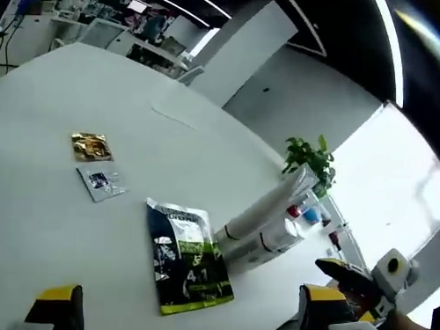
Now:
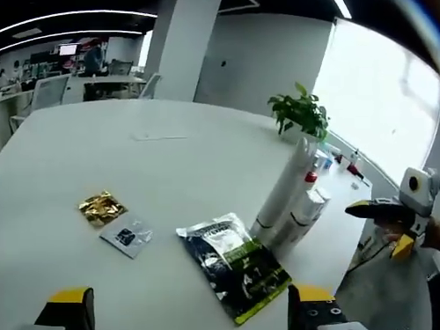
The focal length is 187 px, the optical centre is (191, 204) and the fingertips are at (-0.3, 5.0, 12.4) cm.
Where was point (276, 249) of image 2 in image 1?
[230, 263]
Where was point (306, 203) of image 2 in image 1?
[279, 231]
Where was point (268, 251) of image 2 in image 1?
[223, 261]
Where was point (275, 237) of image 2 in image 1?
[235, 250]
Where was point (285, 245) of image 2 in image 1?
[241, 263]
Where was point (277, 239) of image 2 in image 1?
[236, 253]
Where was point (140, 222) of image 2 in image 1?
[119, 176]
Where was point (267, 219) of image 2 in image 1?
[235, 231]
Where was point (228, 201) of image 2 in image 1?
[205, 200]
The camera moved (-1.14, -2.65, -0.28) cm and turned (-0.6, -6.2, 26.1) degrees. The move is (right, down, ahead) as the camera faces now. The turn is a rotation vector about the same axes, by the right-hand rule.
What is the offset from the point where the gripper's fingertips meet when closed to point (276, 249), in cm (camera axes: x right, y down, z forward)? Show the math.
Same point in image 1: (230, 263)
Lens distortion: too large to triangulate
Depth by eye: about 26.2 cm
Right of the camera: about 13.2 cm
Down from the camera: about 7.0 cm
Offset = (right, down, depth) - fingertips = (13.2, 7.0, 26.2) - (-0.3, 5.0, 12.4) = (13.5, 2.0, 13.8) cm
If I closed now, would that point be between the fingertips? no
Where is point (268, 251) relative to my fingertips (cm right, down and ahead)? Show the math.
Same point in image 1: (223, 261)
Lens distortion: too large to triangulate
Depth by eye: about 27.5 cm
Right of the camera: about 12.4 cm
Down from the camera: about 7.6 cm
Offset = (right, down, depth) - fingertips = (12.4, 7.6, 27.5) - (-0.3, 5.0, 12.4) = (12.7, 2.6, 15.1) cm
If I closed now, would that point be between the fingertips? no
